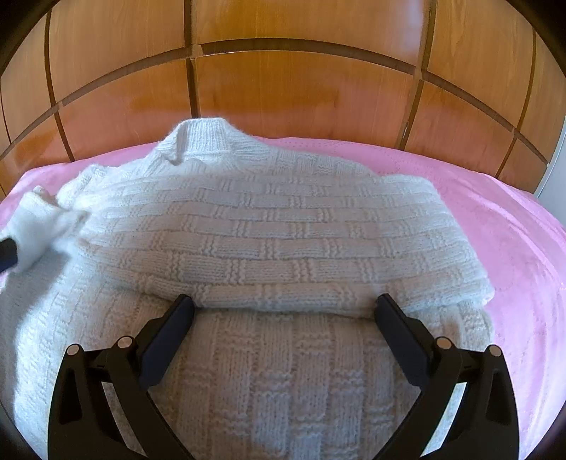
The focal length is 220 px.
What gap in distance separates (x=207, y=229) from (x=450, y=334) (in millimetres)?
176

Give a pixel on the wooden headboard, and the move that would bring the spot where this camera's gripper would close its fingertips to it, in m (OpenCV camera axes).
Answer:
(301, 92), offset (0.033, -0.288, 0.180)

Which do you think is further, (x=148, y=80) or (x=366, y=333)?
(x=148, y=80)

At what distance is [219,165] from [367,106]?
0.978 feet

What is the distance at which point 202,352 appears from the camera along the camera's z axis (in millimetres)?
98

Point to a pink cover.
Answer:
[513, 248]

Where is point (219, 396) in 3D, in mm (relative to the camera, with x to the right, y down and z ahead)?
(-30, 75, 83)

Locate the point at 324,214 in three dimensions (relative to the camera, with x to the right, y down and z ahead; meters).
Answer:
(0.032, -0.019, 0.162)

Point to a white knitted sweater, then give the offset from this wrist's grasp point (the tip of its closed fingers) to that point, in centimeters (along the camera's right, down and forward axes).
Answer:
[269, 226], offset (-0.9, -4.6, 2.3)

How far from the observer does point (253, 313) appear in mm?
116

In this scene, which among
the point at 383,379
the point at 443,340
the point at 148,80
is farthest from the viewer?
the point at 148,80

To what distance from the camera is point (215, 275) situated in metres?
0.124

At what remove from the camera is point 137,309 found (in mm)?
108

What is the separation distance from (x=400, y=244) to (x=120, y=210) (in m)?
0.234

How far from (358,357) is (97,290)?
6.82 inches

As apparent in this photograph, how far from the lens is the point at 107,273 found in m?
0.117

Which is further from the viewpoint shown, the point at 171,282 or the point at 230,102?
the point at 230,102

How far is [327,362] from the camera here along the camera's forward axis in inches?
3.81

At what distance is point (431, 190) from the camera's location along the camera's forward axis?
0.599 feet

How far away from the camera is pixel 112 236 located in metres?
0.136
